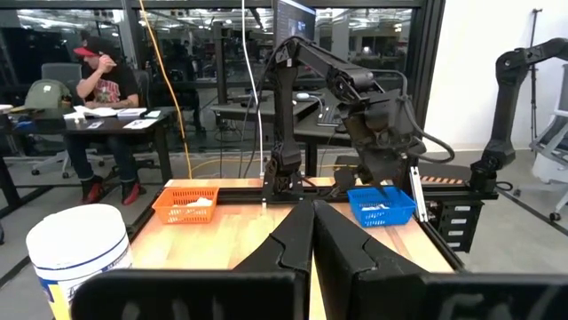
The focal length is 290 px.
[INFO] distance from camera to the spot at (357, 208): 29 in
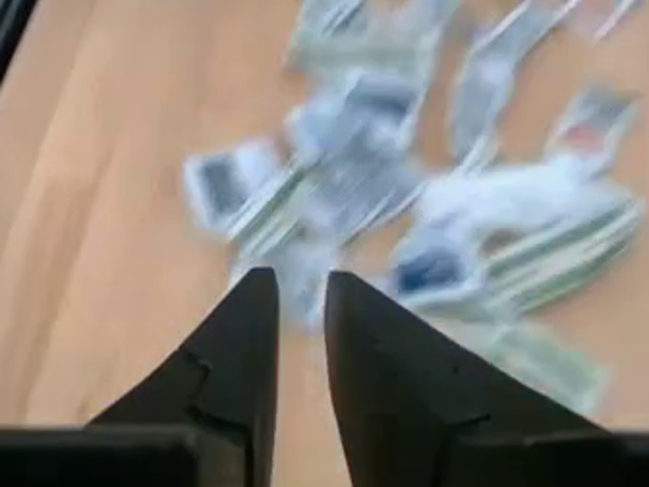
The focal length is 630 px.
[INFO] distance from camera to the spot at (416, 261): 14 in
